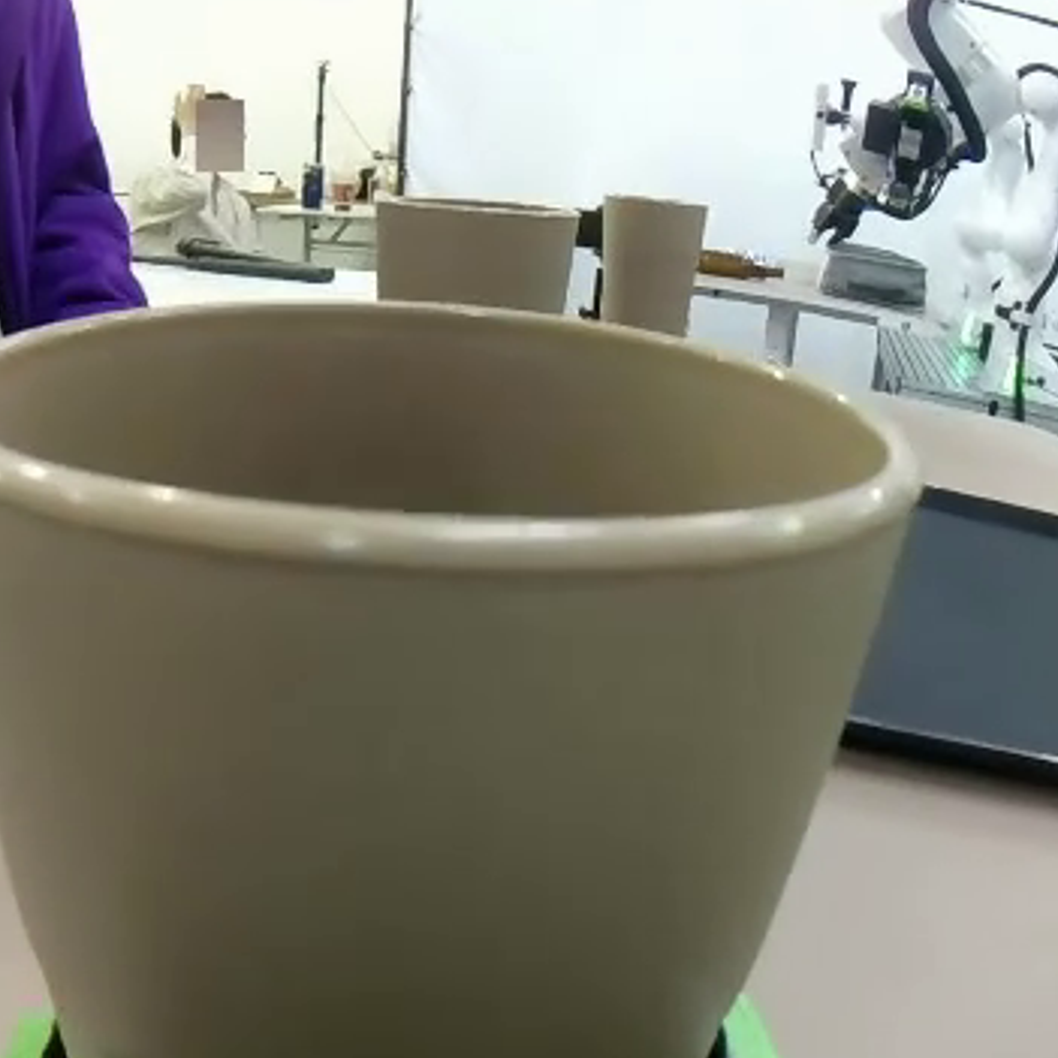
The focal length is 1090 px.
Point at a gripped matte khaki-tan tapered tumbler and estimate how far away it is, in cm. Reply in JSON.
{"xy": [381, 625], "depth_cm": 5.9}
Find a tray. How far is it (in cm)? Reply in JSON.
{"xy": [1044, 655], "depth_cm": 43.0}
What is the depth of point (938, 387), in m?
2.031
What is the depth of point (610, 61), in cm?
305.2
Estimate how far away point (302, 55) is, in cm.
420.2
